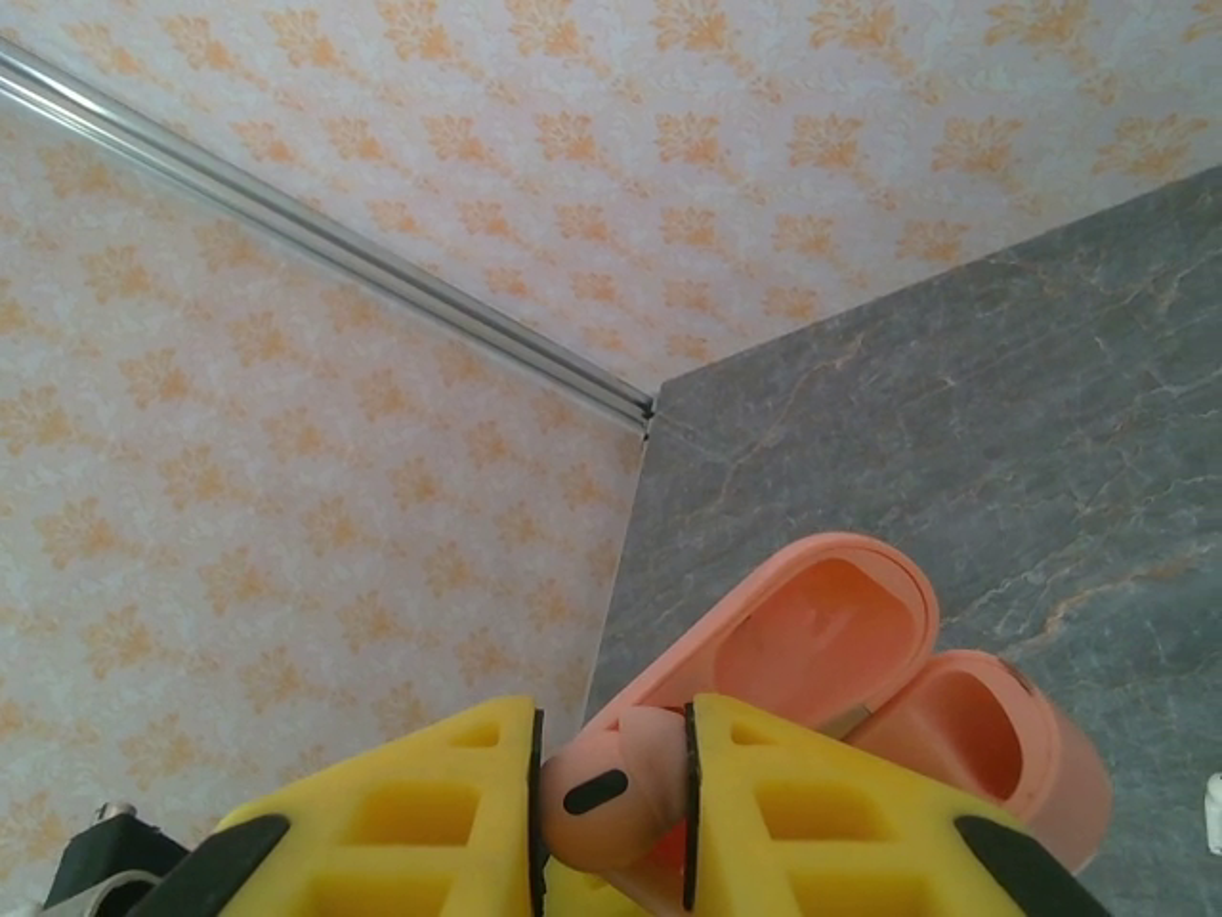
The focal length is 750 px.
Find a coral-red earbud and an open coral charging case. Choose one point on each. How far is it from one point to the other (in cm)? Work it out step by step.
Coral-red earbud: at (615, 789), depth ~ 8.2 cm
Open coral charging case: at (869, 660), depth ~ 9.3 cm
Difference in the image plane ~ 3.4 cm
Depth difference = 9.3 - 8.2 = 1.1 cm
Total distance = sqrt(difference in the image plane**2 + depth difference**2) = sqrt(3.4**2 + 1.1**2) = 3.6 cm
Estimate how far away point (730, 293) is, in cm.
68.5
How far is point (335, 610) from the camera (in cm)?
69.6
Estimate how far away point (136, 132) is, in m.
0.65
